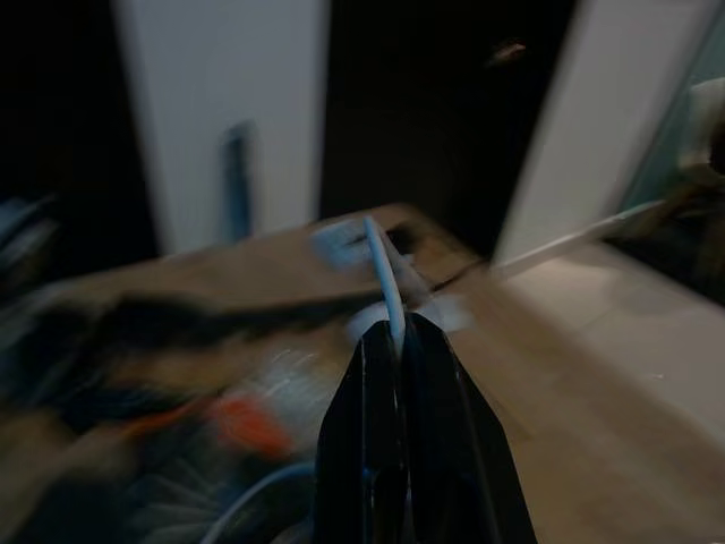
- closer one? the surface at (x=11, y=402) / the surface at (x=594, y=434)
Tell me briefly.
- Going with the surface at (x=11, y=402).
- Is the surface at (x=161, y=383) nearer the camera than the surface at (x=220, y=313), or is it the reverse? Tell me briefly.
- Going with the surface at (x=161, y=383).
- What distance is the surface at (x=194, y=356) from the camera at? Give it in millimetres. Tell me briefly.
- Estimated at 447 mm.
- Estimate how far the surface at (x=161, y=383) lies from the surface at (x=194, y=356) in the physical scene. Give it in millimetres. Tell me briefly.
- Around 41 mm.
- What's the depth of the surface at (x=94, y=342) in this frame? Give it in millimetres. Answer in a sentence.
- The surface at (x=94, y=342) sits about 444 mm away.
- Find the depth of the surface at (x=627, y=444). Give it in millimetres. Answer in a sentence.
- It's 446 mm away.
